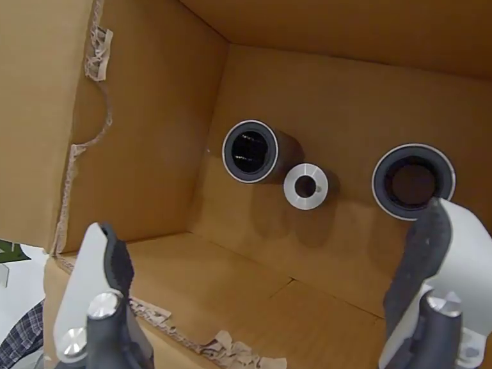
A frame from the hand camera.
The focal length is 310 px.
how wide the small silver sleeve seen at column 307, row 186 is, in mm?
About 38mm across.
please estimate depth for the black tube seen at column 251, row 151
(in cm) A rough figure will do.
About 27cm.
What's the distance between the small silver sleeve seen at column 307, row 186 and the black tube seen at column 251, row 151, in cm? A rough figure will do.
Roughly 6cm in a straight line.
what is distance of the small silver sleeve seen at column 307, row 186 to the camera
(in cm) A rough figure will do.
I'd say 26cm.
